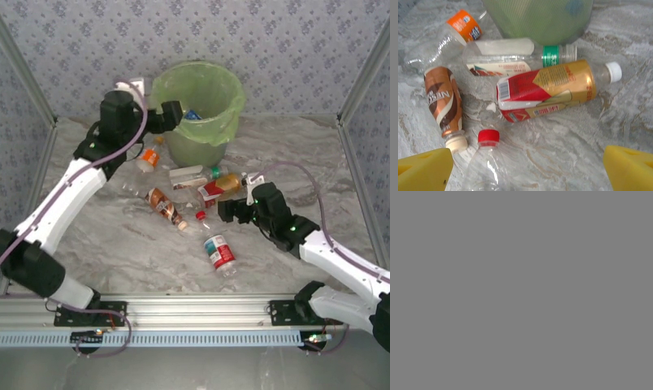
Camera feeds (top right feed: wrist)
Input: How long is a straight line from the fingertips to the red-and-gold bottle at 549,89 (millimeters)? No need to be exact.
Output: 130
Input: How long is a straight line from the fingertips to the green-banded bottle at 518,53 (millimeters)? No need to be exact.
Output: 211
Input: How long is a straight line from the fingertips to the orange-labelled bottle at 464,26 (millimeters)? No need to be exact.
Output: 348
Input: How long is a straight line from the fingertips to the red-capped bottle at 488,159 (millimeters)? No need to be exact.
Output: 177
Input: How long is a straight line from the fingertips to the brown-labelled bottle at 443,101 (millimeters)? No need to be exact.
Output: 223
